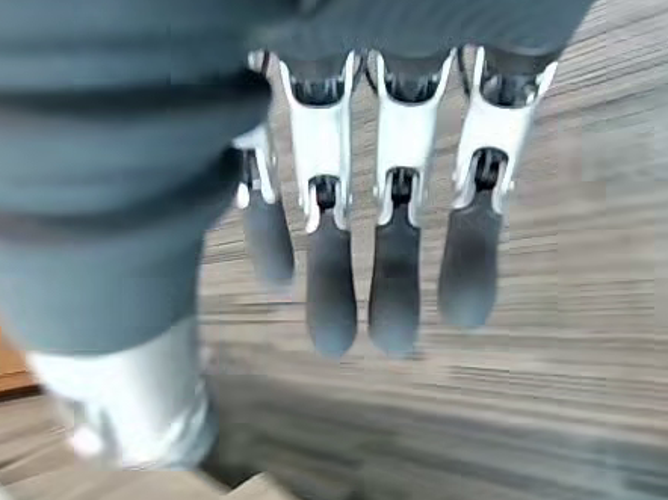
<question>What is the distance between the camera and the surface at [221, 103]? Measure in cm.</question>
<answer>Maybe 7.0 centimetres.</answer>
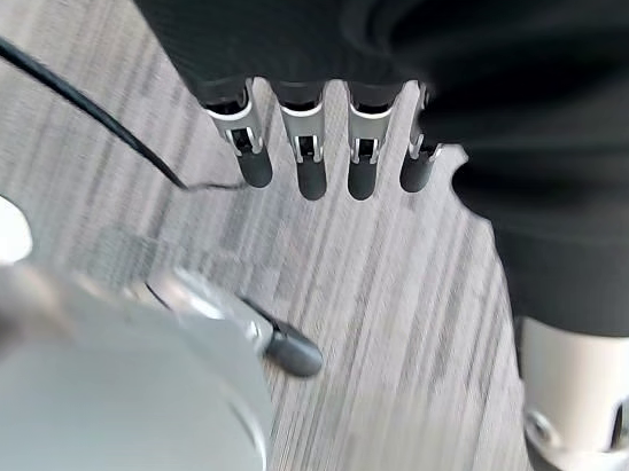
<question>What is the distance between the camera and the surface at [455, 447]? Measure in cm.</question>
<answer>Maybe 52.3 centimetres.</answer>
